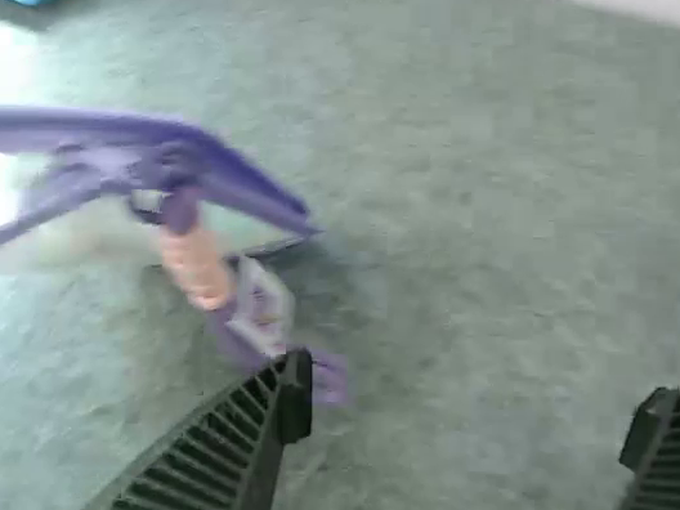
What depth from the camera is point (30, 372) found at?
0.33 metres

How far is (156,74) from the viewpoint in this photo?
17.42 inches

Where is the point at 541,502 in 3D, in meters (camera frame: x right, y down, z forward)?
(0.092, 0.113, 0.259)

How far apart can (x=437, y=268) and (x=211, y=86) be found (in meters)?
0.22

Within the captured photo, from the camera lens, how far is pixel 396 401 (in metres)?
0.29

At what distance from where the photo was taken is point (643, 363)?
0.937 ft

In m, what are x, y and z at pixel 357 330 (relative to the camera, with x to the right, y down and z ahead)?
(0.010, 0.041, 0.315)

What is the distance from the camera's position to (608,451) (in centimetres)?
26.6

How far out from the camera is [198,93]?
426 millimetres

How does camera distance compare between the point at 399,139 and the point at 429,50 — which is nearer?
the point at 399,139

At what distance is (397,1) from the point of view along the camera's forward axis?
45.1cm

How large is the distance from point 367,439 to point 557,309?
12.2cm

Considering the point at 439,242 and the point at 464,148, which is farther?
the point at 464,148

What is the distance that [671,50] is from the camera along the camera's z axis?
39.1cm

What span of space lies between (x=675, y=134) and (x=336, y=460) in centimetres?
28.2

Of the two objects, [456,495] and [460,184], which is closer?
[456,495]

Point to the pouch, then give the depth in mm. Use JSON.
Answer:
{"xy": [129, 180], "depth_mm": 165}

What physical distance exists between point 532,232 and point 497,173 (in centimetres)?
4.7
